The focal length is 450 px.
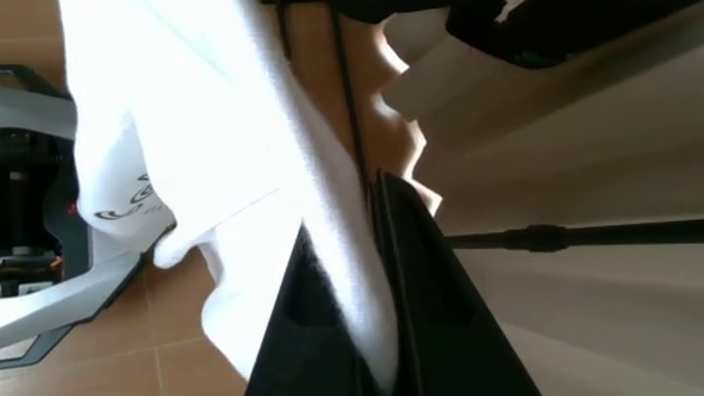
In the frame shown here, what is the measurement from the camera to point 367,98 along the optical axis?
128.9 centimetres

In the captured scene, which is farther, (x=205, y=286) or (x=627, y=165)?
(x=205, y=286)

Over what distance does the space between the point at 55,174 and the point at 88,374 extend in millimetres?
466

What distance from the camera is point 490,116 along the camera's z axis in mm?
1029

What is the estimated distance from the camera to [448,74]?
45.28 inches

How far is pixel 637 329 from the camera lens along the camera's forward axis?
0.738m

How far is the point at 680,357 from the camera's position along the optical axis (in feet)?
2.197

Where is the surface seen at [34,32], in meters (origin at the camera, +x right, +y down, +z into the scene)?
(-0.797, -0.415, 1.088)

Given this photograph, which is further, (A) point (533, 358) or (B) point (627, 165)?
(A) point (533, 358)

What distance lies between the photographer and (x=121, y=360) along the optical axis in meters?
1.028

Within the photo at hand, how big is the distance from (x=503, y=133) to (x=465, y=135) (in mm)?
154

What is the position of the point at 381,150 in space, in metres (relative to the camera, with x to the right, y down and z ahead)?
(0.080, -0.135, 1.289)

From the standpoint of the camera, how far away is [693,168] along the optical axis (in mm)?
622

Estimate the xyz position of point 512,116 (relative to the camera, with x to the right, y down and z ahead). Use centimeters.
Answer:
(32.9, -16.7, 95.1)

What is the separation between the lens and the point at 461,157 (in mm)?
1169

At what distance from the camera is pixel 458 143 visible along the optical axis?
1174mm

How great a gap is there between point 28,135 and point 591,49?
1.107 meters

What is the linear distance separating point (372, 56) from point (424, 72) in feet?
0.559

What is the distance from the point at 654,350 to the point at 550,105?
0.437 metres

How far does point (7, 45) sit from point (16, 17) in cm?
7.5
